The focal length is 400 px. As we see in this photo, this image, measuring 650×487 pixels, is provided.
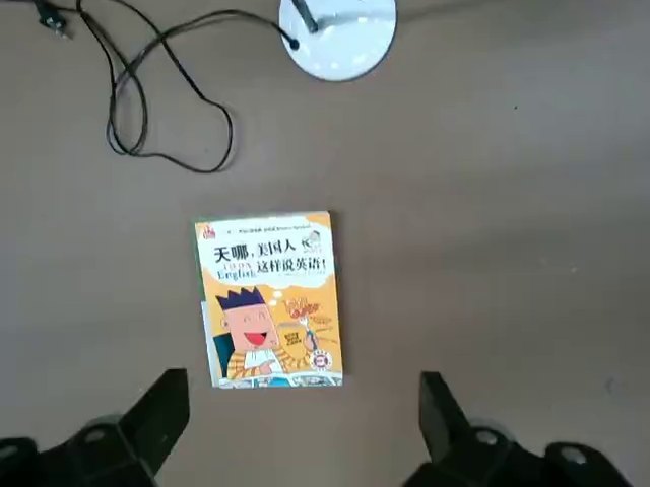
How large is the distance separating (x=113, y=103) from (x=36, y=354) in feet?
1.303

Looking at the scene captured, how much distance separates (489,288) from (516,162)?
16.8 cm

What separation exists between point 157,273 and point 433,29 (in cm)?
48.6

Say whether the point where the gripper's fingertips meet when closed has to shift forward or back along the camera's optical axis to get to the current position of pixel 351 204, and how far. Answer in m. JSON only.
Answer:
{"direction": "forward", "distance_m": 0.367}

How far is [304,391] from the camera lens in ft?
1.891

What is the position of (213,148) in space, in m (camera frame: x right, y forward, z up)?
(-0.151, 0.526, 0.135)

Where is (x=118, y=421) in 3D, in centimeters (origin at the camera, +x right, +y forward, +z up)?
(-5.8, 10.8, -4.8)

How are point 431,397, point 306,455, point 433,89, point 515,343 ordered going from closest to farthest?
point 431,397, point 433,89, point 515,343, point 306,455

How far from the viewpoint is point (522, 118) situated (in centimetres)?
48.8

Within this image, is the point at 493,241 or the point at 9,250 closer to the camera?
the point at 493,241

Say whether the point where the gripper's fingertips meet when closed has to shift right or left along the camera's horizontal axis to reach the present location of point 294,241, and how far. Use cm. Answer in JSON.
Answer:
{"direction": "left", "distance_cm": 3.4}

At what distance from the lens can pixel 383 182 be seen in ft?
1.689

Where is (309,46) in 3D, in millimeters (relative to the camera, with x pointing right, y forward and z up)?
(-22, 483, 250)

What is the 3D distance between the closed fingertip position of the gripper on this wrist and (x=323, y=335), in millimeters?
386

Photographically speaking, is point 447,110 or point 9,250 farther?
point 9,250

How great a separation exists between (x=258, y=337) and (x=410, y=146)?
1.069 feet

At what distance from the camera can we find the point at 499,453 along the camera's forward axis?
0.295 ft

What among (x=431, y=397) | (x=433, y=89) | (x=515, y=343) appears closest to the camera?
(x=431, y=397)

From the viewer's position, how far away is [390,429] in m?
0.578

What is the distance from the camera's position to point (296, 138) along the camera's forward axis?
0.514 meters

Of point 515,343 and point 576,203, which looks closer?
point 576,203

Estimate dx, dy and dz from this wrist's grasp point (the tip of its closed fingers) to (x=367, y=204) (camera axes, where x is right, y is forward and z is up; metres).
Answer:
(0.061, 0.366, 0.110)

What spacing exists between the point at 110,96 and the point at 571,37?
1.924 ft

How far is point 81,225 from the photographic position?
1.828ft

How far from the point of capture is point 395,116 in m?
0.499

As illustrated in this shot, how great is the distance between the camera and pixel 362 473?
0.595m

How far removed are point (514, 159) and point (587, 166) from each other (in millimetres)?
92
